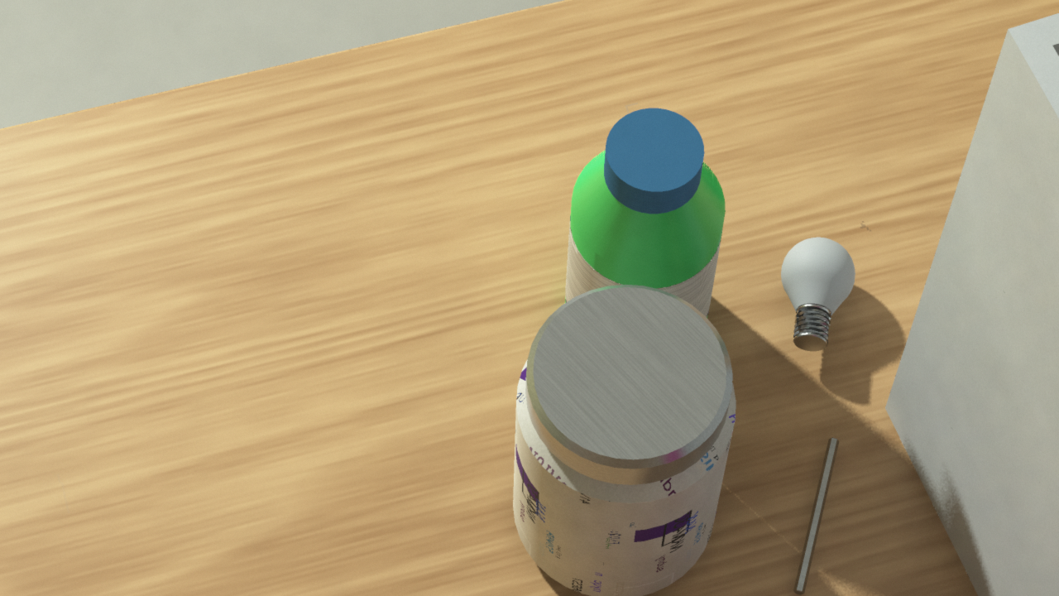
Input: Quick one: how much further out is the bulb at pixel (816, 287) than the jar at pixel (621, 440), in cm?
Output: 11.7 cm
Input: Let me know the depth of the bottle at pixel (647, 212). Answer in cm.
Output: 75.9 cm
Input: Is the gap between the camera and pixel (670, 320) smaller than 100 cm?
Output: yes
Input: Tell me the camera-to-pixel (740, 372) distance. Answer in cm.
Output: 84.0 cm
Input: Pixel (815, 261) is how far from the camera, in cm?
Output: 83.3 cm
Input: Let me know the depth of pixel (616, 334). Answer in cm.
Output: 73.2 cm
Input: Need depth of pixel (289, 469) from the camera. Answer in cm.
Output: 81.9 cm
